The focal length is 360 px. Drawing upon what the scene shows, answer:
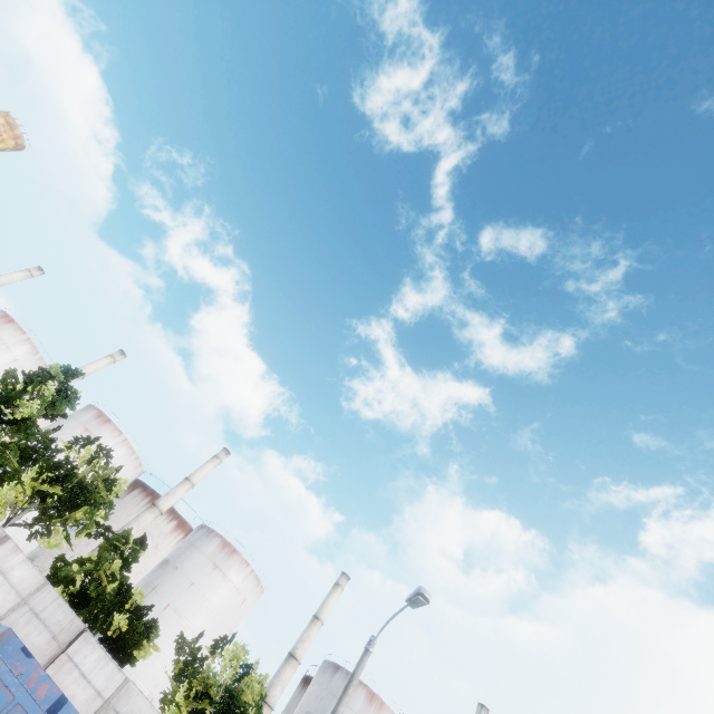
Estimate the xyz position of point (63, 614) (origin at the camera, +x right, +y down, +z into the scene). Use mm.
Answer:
(-13407, 11728, 16281)

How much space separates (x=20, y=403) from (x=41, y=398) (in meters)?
1.19

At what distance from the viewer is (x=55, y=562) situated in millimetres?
22750

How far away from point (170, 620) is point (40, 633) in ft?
98.9

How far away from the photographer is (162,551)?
73625 mm

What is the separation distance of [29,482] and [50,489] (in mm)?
2955

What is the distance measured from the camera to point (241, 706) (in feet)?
63.5

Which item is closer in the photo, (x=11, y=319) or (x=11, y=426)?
(x=11, y=426)

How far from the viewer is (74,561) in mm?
22906

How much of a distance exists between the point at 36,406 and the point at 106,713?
1739cm

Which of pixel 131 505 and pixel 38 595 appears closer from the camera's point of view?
pixel 38 595

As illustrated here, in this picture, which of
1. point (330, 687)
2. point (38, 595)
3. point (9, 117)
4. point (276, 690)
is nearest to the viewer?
point (38, 595)

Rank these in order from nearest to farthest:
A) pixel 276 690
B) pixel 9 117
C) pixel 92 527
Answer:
pixel 92 527 < pixel 276 690 < pixel 9 117

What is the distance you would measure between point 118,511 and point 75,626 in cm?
7482

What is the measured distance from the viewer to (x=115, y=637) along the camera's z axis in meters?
18.8

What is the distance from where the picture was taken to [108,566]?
23.5 meters

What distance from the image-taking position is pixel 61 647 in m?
15.6

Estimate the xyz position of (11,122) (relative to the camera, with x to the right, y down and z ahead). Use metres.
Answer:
(-73.39, -49.91, 75.88)

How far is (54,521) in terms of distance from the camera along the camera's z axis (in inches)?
822

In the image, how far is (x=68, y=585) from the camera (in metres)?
21.4

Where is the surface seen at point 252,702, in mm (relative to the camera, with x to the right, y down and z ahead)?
(-5387, 17833, 18438)

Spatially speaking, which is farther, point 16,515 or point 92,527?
point 16,515

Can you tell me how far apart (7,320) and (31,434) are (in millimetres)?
44324
